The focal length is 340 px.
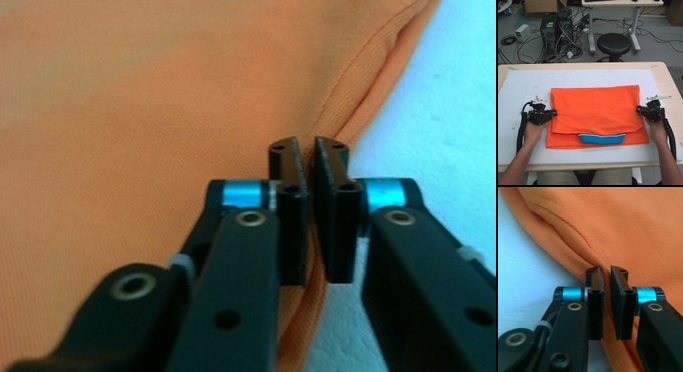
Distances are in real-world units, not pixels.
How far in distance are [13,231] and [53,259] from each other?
0.067ft

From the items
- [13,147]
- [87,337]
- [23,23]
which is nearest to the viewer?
[87,337]

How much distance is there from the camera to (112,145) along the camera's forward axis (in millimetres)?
134

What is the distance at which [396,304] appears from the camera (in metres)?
0.062

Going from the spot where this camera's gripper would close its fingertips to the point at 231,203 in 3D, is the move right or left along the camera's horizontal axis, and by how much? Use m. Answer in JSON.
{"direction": "left", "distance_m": 0.023}

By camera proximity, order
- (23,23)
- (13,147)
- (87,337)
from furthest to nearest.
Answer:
(23,23), (13,147), (87,337)

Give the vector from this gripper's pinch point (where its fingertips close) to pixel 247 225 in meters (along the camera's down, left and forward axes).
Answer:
(0.002, 0.019, -0.038)

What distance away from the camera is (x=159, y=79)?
0.150 m

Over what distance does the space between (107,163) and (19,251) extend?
4.0 cm

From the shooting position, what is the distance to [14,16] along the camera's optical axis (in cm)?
19.5

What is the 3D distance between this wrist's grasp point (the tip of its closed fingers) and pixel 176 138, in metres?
0.056

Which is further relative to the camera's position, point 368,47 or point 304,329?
point 368,47

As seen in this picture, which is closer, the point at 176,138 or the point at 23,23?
the point at 176,138

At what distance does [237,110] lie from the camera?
0.134 m

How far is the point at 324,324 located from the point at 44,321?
8.4 centimetres

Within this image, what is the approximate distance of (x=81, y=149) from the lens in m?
0.136

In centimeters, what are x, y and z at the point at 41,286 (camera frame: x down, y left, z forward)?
(3.1, 6.5, 11.2)

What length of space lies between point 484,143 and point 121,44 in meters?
0.165

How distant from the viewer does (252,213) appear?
3.01 inches

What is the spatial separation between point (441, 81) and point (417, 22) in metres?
0.029

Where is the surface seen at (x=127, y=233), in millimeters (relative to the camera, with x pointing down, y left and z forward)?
(16, 39, 115)

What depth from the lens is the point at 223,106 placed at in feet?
0.446

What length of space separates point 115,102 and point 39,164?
0.037m

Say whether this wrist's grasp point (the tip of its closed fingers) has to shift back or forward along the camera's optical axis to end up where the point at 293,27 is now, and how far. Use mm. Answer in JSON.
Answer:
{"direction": "forward", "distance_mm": 42}

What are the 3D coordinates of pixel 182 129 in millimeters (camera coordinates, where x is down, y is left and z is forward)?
(-22, 25, 132)

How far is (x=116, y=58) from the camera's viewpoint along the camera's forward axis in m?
0.164
